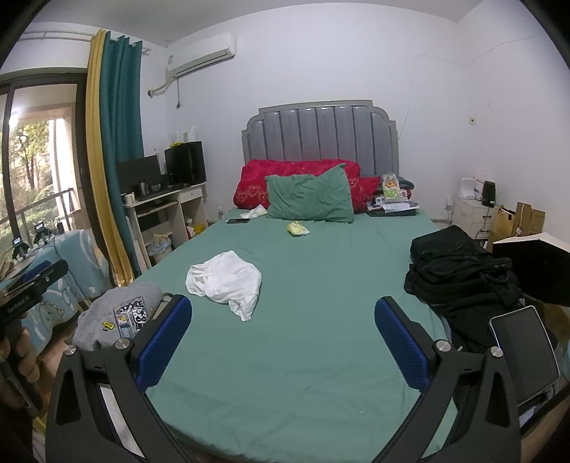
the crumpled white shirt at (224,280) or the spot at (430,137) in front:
the crumpled white shirt at (224,280)
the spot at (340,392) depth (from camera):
33 cm
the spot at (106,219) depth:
138 cm
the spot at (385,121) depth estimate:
160 cm
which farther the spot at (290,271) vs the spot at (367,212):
the spot at (367,212)
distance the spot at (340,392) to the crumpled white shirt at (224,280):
53 cm
